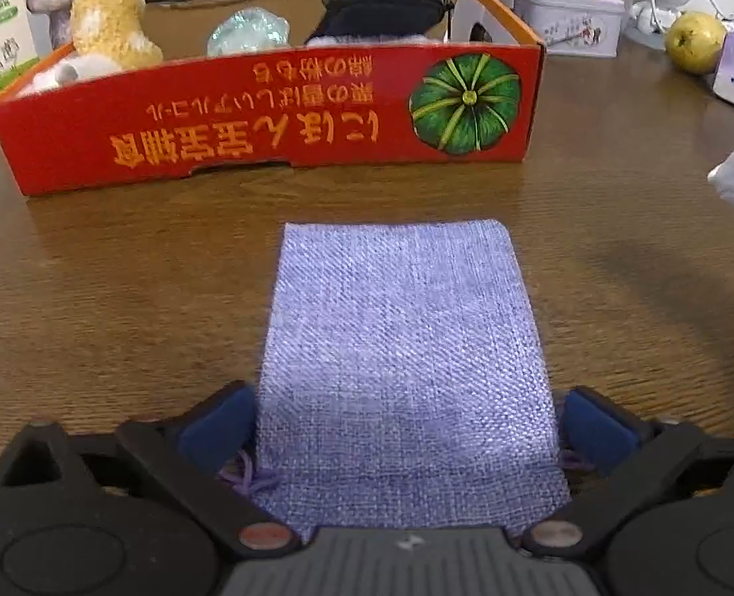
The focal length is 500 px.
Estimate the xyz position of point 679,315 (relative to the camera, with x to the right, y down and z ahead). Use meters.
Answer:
(0.131, 0.009, 0.180)

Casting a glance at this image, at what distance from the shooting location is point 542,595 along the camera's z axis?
4.8 centimetres

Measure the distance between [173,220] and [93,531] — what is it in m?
0.21

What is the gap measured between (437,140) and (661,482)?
0.22 m

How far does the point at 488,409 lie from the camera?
150mm

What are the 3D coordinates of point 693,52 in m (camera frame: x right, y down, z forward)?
(0.322, -0.244, 0.372)

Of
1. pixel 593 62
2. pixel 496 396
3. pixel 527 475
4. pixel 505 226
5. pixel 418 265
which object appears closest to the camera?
pixel 527 475

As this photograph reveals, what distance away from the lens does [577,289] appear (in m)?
0.19

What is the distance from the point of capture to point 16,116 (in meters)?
0.23

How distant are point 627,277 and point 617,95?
0.23 m

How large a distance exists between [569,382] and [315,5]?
15.35 inches

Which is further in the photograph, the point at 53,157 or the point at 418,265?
the point at 53,157

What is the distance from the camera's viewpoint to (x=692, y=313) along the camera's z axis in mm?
180

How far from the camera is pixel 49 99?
0.22 meters

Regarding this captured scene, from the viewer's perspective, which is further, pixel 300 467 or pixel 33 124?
pixel 33 124

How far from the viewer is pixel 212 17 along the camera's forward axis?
39.4 centimetres

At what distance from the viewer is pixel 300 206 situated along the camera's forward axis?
0.795 feet

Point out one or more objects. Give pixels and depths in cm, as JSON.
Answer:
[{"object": "plush toy", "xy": [109, 25], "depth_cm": 28.1}, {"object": "brown wooden table", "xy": [82, 305], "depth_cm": 20.2}, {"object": "red cardboard box", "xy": [282, 138], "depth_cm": 25.2}, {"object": "flat lilac woven pouch", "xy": [402, 331], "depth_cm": 17.7}, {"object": "pear", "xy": [695, 38], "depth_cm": 36.3}, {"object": "dark case", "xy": [382, 8], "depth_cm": 26.4}]
